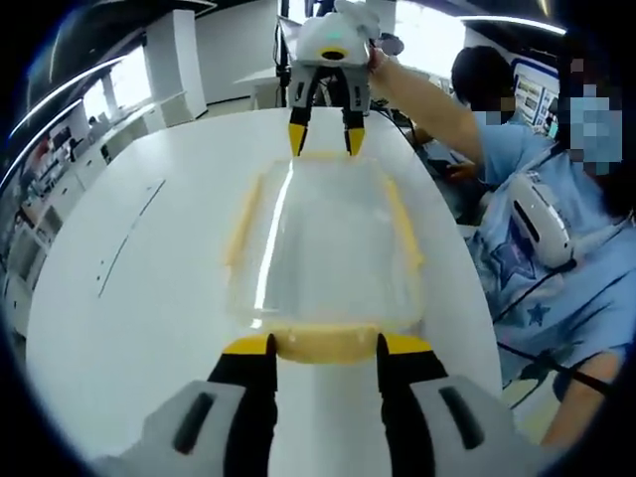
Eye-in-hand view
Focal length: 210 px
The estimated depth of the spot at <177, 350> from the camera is 16.5 centimetres.
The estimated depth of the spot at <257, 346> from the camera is 9.1 centimetres.
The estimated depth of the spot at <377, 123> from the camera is 55.0 centimetres.
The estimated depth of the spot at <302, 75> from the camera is 19.9 centimetres.
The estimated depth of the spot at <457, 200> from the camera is 68.9 centimetres.
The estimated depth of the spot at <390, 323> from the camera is 19.1 centimetres.
